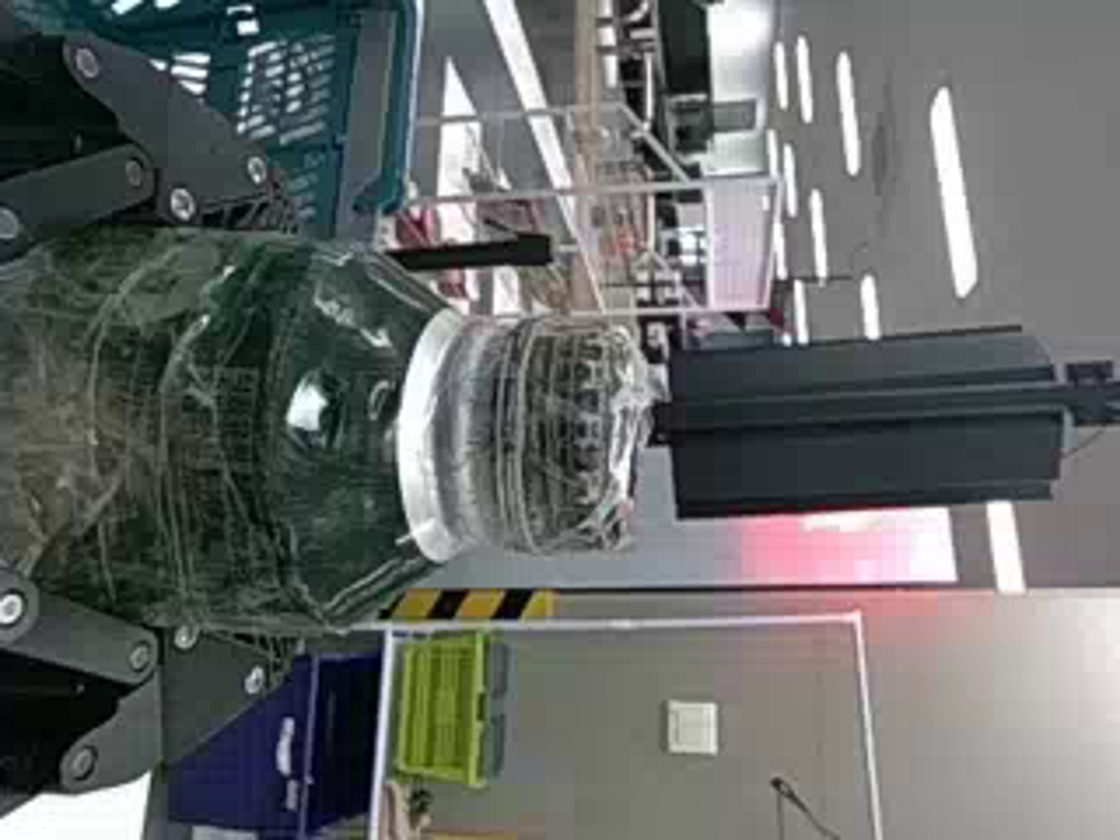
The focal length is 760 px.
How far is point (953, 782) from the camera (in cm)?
182.9
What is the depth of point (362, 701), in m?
1.881
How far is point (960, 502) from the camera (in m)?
1.441
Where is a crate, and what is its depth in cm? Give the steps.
Pixel: (456, 666)
Opposite edges: (448, 777), (459, 637)
Span in the image = √((459 − 448)² + (777 − 637)²) = 140 px
True span ≈ 30.8 cm
Depth = focal length × true span ÷ span in the image = 760 × 30.8 ÷ 140 = 167.2 cm
